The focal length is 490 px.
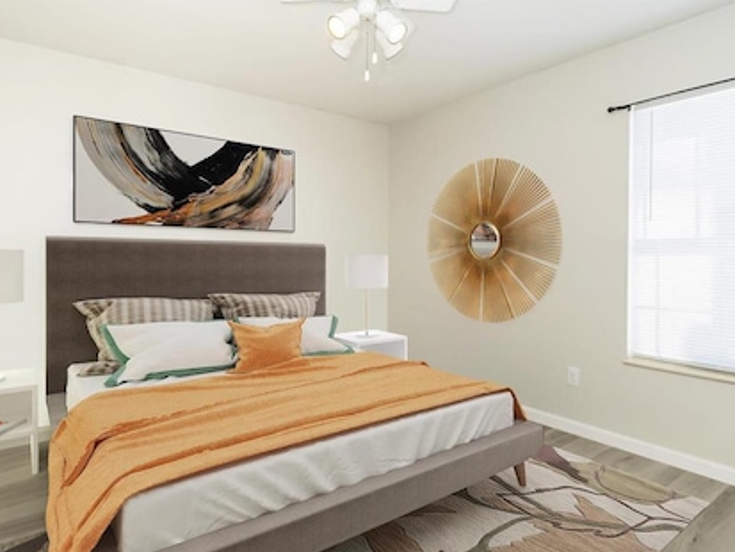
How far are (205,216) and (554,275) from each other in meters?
2.67

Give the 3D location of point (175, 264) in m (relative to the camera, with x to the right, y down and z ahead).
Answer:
(-1.41, -0.09, 3.57)

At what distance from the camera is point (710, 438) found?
2813 millimetres

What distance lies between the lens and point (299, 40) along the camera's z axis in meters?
3.02

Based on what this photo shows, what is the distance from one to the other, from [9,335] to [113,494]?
222 centimetres

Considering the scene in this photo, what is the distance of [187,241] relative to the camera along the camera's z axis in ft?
12.0

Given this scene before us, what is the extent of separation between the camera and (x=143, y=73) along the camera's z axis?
3481 mm

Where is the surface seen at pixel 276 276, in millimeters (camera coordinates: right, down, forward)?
(-764, 4, 4086)

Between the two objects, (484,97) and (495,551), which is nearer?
(495,551)

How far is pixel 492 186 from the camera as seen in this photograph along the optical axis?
3940 mm

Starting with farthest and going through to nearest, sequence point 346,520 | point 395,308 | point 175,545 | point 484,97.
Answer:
1. point 395,308
2. point 484,97
3. point 346,520
4. point 175,545

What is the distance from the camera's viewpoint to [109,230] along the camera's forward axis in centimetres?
342

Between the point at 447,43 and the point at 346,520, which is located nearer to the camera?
the point at 346,520

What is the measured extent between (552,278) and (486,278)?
582mm

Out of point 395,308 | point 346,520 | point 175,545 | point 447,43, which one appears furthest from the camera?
point 395,308

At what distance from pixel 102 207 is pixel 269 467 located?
2.51 m

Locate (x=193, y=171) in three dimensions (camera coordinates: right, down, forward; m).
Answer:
(-1.33, -0.80, 3.69)

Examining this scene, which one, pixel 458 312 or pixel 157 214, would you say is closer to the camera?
pixel 157 214

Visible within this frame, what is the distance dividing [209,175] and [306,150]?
958mm

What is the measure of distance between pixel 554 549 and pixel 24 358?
10.6ft

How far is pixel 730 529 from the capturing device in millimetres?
2275

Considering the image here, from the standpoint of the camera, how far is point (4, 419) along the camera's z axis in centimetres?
272

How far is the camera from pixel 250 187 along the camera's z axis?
3.99 m
